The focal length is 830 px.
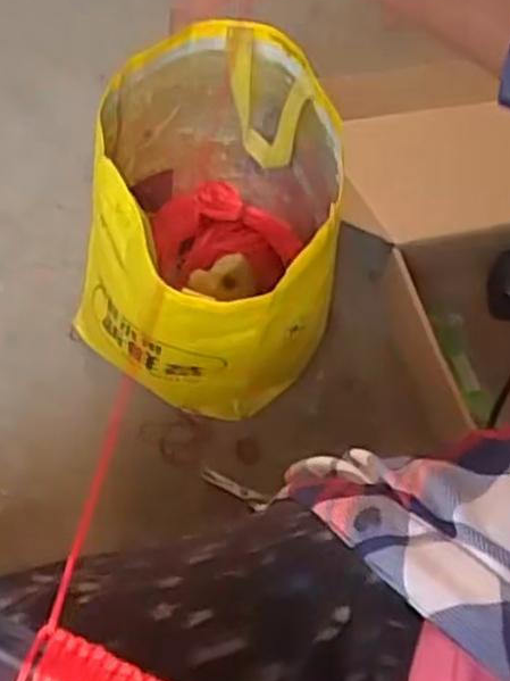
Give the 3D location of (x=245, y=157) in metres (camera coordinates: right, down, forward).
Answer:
(-0.009, -0.188, 0.829)

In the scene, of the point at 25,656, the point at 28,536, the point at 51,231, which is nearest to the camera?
the point at 25,656

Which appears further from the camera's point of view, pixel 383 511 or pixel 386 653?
pixel 383 511

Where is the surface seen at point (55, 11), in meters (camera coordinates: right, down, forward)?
(-0.296, -0.484, 1.154)

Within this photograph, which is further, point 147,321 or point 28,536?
point 28,536

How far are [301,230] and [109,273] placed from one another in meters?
0.26

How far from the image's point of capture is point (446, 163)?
1.02 m

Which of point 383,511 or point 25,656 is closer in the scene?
point 25,656

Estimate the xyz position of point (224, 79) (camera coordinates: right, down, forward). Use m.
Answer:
(-0.028, -0.243, 0.743)

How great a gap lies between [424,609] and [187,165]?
1.965 ft

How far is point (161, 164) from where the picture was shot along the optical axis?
32.21 inches

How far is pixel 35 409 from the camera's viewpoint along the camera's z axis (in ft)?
2.54

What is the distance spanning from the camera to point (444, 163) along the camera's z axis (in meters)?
1.02

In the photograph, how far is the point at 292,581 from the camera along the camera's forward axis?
0.36m

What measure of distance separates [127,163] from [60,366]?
206mm

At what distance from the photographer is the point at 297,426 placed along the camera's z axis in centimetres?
78.6

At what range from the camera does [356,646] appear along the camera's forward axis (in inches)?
13.16

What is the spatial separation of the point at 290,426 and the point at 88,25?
2.234 feet

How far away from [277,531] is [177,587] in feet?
0.16

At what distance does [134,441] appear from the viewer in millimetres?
768

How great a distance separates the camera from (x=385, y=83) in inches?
40.30

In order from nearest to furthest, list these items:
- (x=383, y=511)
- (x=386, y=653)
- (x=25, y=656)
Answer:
(x=25, y=656) < (x=386, y=653) < (x=383, y=511)

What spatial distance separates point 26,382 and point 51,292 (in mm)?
108
